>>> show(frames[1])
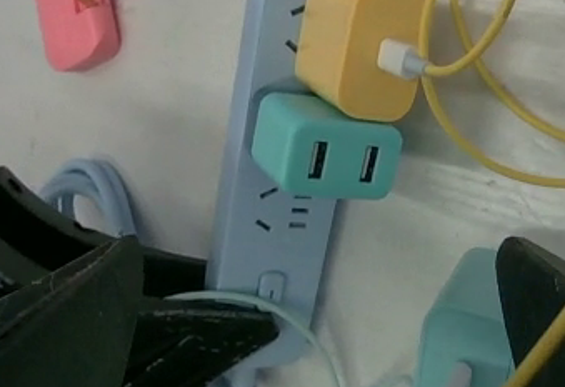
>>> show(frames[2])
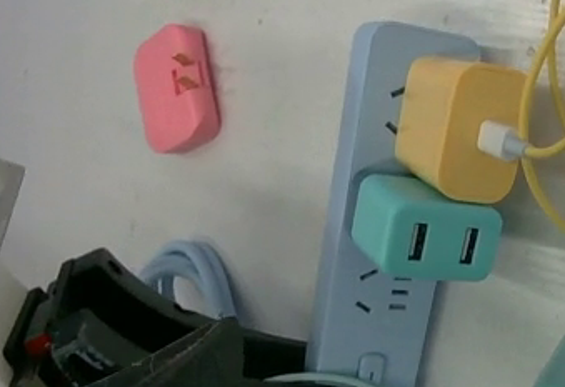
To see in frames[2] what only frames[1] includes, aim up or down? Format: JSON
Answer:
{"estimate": "down"}
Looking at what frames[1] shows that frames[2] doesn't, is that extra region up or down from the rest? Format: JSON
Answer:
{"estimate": "down"}
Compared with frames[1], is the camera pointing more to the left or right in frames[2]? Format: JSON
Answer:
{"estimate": "left"}
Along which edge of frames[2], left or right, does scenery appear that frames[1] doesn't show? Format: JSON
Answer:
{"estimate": "left"}
